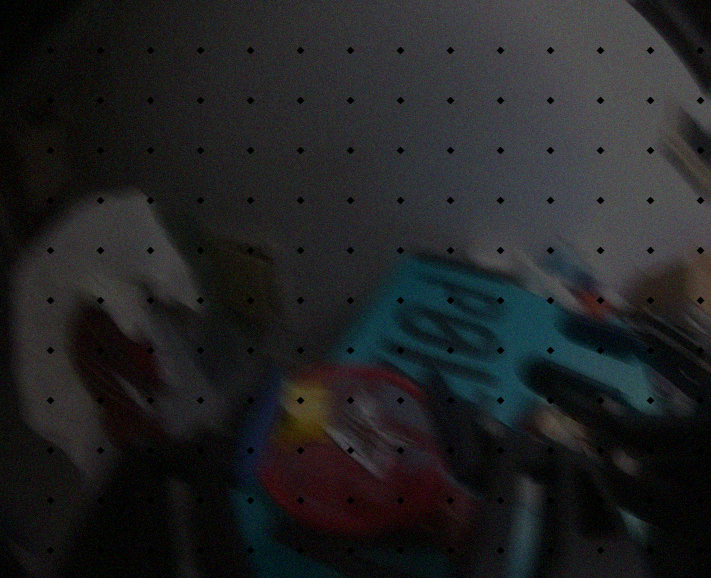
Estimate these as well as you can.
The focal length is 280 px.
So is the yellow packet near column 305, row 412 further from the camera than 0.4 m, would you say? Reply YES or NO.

NO.

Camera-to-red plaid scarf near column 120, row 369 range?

0.435 m.

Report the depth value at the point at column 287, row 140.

0.667 m.

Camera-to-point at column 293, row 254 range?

0.868 m.

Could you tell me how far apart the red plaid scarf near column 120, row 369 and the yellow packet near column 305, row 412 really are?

0.514 m.

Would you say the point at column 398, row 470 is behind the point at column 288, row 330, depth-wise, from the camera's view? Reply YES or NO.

NO.

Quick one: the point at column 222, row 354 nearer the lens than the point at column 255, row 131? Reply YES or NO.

NO.

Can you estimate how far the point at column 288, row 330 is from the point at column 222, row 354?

0.333 m.

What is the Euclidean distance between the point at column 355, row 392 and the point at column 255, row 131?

0.752 m.

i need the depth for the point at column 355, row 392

0.295 m.

